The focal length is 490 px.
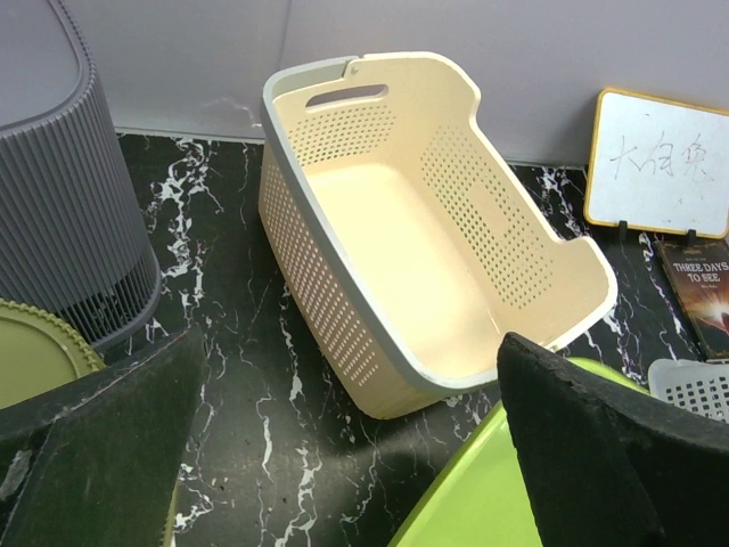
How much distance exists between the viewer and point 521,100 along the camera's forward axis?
763 millimetres

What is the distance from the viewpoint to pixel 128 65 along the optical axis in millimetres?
595

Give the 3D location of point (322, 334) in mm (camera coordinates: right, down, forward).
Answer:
(-46, 68, 551)

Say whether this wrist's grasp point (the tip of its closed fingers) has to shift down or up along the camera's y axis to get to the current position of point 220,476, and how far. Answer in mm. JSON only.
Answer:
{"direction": "down", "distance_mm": 184}

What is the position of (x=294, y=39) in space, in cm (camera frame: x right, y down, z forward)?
(-8.7, -29.0, 60.9)

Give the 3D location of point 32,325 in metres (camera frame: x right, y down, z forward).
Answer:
(-0.158, 0.025, 0.229)

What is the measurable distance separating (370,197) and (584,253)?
0.30 m

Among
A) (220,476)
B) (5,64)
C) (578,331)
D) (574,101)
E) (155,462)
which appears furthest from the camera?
(574,101)

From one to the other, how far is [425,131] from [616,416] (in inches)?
24.59

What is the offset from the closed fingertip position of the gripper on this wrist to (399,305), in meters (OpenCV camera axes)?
(0.049, 0.022, 0.486)

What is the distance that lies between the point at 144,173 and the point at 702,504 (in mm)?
673

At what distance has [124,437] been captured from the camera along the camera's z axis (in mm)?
95

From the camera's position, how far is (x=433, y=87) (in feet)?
2.04

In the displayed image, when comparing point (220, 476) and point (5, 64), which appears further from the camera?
point (220, 476)

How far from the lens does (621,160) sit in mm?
792

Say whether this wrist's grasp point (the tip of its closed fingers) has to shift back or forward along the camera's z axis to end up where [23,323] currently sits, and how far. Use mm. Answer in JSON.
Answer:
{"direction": "forward", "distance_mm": 79}

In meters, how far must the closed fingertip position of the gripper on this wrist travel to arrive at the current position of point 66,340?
0.16

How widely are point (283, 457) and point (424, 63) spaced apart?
0.48m

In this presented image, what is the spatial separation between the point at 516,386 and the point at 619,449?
0.05 m

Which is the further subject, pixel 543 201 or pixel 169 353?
pixel 543 201

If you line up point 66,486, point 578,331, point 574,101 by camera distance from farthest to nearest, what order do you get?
point 574,101
point 578,331
point 66,486

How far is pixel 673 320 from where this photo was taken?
0.77 meters

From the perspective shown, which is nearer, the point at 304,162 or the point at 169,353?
the point at 169,353

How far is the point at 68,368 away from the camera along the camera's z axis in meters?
0.23

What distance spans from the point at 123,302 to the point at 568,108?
0.71 m

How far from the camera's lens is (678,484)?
7.0cm

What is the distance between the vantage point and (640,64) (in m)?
0.73
